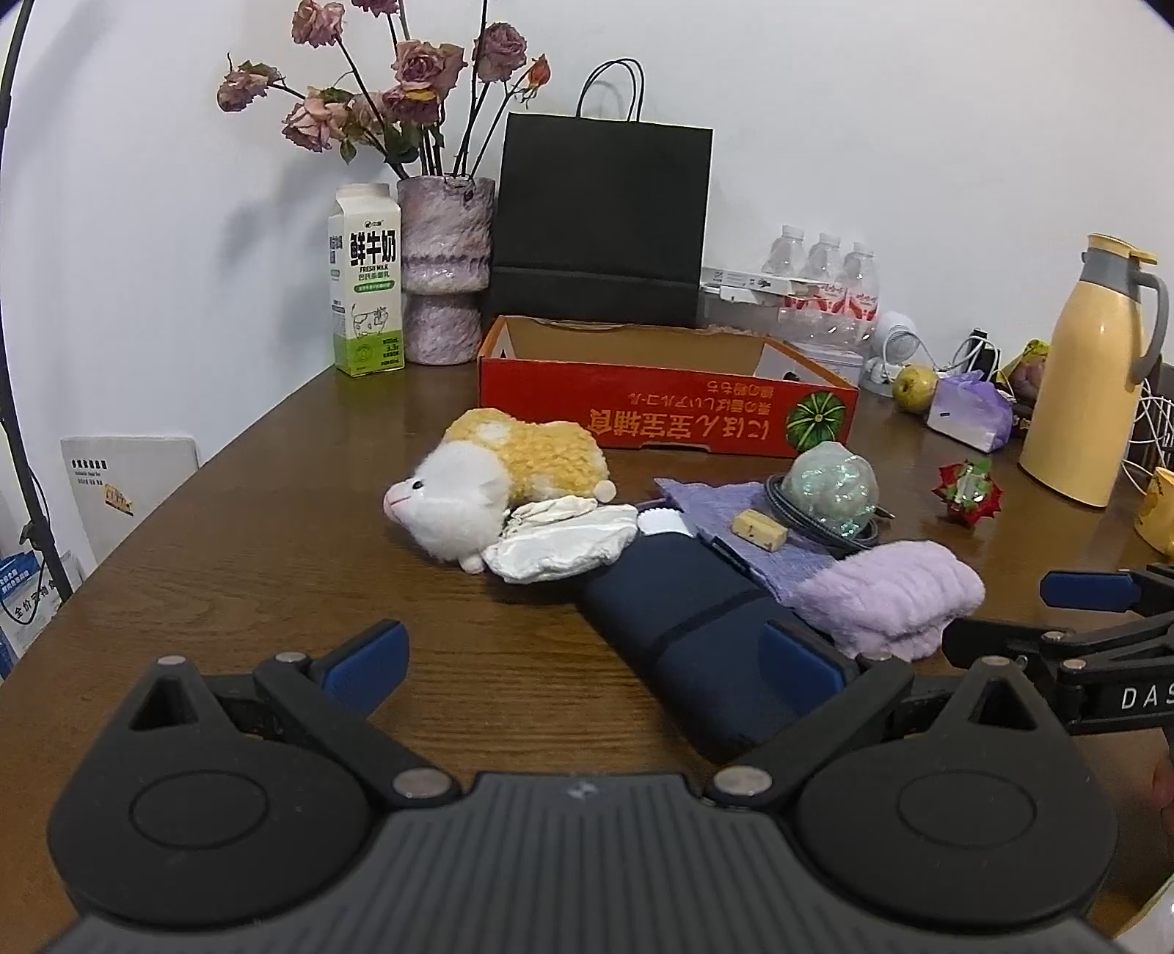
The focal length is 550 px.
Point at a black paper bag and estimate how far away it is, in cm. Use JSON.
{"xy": [601, 203], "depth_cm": 59.0}
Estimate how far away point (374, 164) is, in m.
0.64
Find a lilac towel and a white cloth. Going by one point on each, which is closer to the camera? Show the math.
Lilac towel: pixel (890, 597), depth: about 21.2 cm
White cloth: pixel (560, 538), depth: about 25.8 cm
Depths: 21.2 < 25.8
Answer: lilac towel
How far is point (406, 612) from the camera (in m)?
0.25
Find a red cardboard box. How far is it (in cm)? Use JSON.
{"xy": [723, 392], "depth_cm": 42.6}
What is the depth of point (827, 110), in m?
0.62
